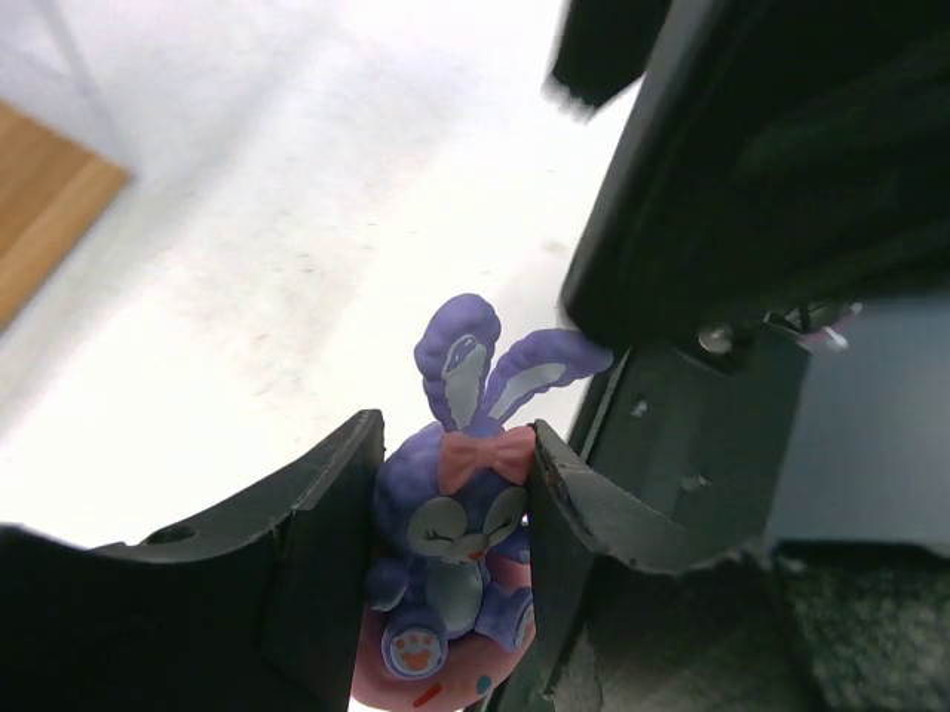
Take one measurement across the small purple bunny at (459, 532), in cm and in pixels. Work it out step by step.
True span ≈ 7.5 cm
Edge pixels: (415, 678), (517, 343)
Span in the image = √((517 − 415)² + (678 − 343)²) = 350 px
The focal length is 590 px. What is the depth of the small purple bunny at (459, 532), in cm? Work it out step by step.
Distance from the camera = focal length × true span / span in the image = 590 × 7.5 / 350 = 12.6 cm
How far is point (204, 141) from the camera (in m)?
0.354
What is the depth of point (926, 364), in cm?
48.1
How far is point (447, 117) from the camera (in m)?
0.407
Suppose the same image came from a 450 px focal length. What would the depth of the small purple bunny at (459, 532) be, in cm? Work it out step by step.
Distance from the camera = focal length × true span / span in the image = 450 × 7.5 / 350 = 9.6 cm
